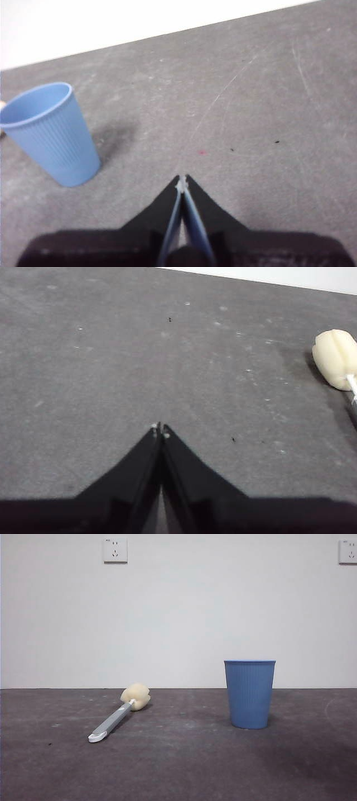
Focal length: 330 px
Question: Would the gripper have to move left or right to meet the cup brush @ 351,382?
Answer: Right.

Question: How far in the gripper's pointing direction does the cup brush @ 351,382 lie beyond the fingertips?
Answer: 23.4 centimeters.

